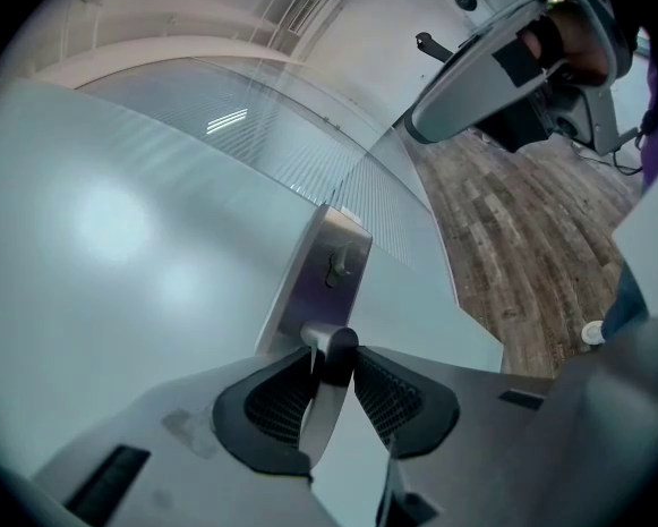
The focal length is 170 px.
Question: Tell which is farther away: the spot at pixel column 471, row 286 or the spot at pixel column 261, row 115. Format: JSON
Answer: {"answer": "spot at pixel column 471, row 286"}

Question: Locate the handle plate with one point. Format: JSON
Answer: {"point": [329, 273]}

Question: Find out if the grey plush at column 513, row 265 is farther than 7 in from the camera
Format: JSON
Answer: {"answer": null}

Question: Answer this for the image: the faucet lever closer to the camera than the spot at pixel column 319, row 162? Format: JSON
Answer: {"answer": null}

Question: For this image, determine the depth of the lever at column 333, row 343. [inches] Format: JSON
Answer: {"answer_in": 3.7}

